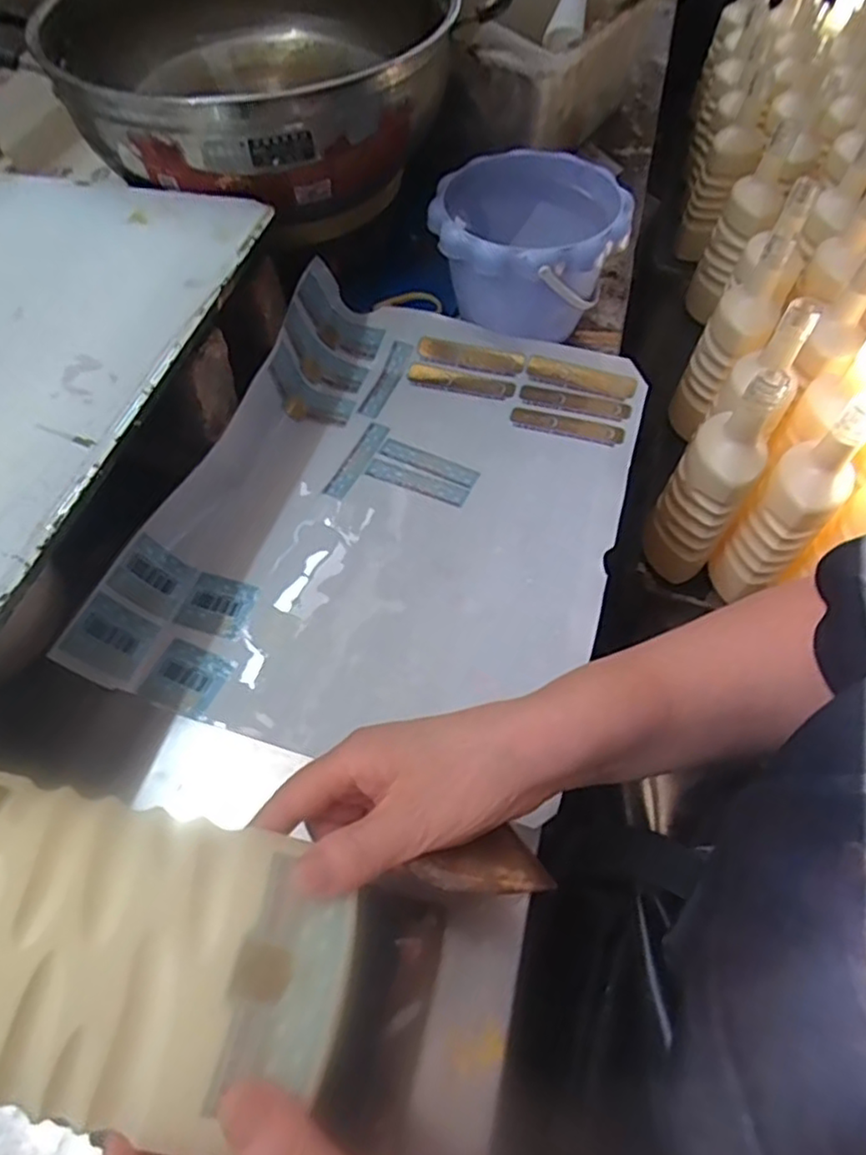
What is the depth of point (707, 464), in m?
0.654
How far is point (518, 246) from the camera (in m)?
0.521
